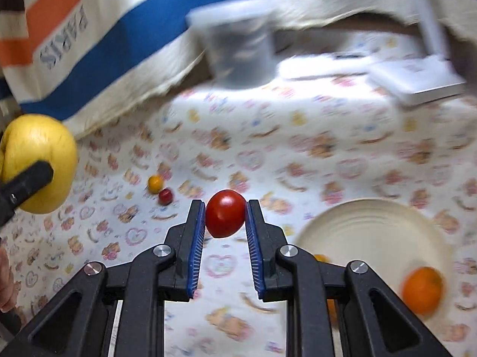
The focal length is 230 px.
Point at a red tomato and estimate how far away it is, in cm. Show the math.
Position in the image: (225, 218)
Endpoints: (225, 189), (225, 237)
Size in the image = 237 − 189 = 48 px
True size ≈ 2.8 cm
Distance = focal length × true size ÷ size in the image = 230 × 2.8 ÷ 48 = 13.4 cm
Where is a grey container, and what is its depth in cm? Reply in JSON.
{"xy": [240, 47], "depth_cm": 24.3}
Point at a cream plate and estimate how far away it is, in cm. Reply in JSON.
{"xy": [372, 224], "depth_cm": 22.6}
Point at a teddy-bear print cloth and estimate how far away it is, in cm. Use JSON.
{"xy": [338, 156], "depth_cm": 25.4}
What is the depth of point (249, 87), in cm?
27.2
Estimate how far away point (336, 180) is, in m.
0.27
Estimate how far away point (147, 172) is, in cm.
39.6
